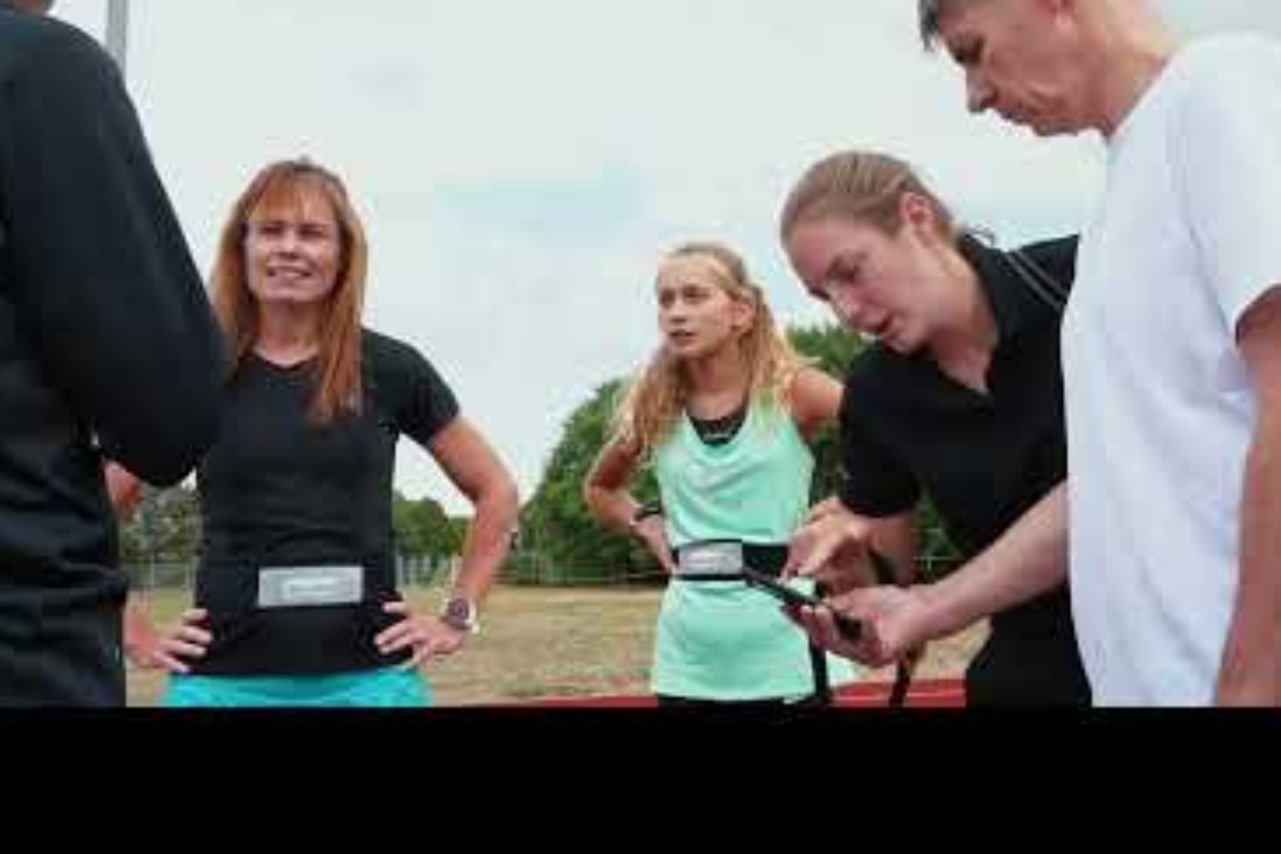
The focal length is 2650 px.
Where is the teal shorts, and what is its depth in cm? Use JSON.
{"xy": [299, 691], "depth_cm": 362.6}
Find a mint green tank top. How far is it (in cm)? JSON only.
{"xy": [733, 610], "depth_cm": 418.5}
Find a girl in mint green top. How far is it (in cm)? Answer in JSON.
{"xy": [719, 477], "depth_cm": 428.4}
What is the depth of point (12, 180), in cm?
258.4
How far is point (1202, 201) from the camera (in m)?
2.494
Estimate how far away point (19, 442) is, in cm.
258.6
